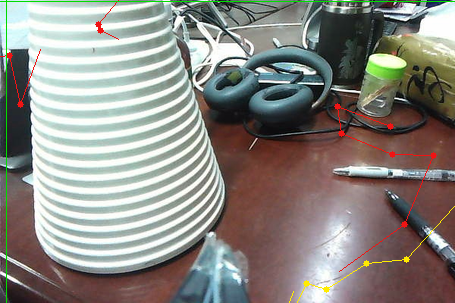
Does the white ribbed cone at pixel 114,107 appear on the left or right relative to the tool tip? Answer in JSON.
{"value": "left"}
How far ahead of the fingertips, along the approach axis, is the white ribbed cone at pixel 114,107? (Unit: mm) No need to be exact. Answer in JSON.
{"value_mm": 145}
